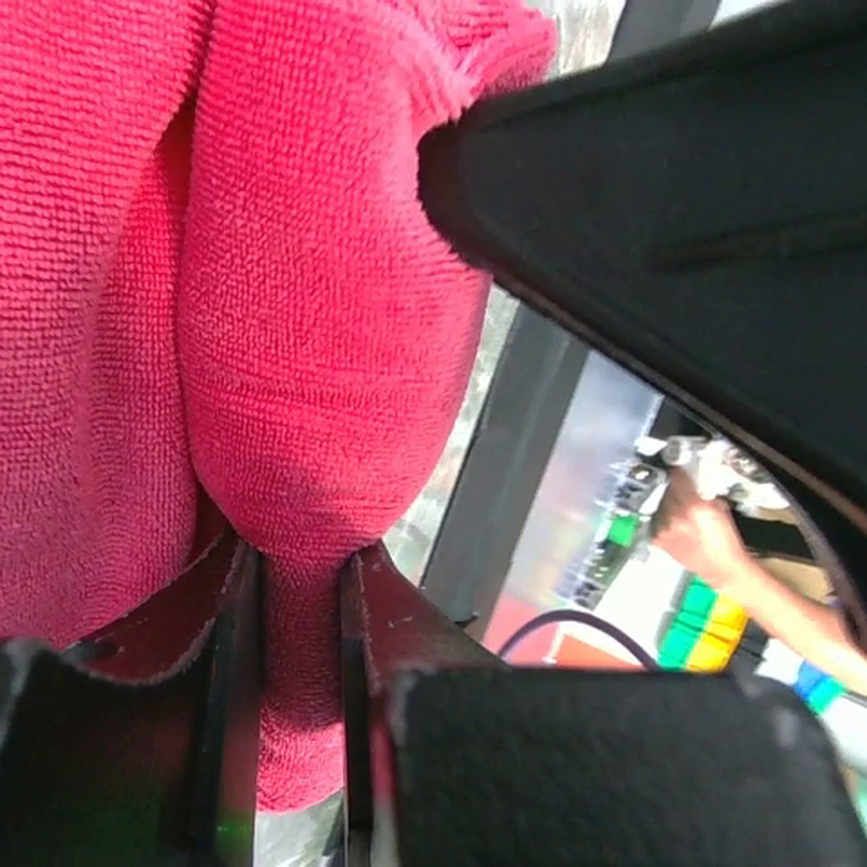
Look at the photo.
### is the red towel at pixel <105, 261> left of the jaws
yes

